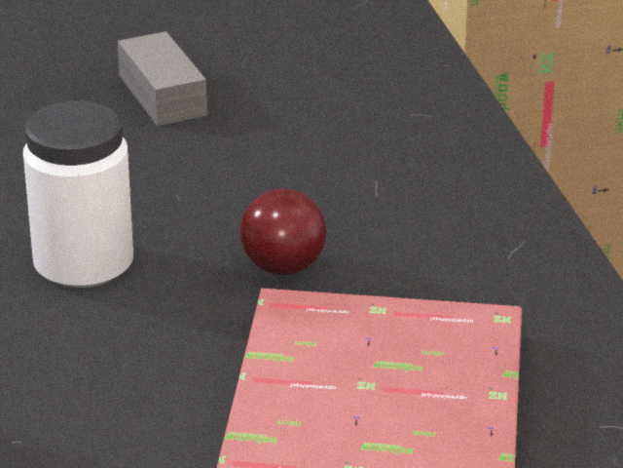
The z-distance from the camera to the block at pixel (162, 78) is 1.42 m.
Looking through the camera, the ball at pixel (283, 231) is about 1.22 m away.
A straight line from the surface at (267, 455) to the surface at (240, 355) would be 0.13 m long.
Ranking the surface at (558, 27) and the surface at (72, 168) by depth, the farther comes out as the surface at (558, 27).
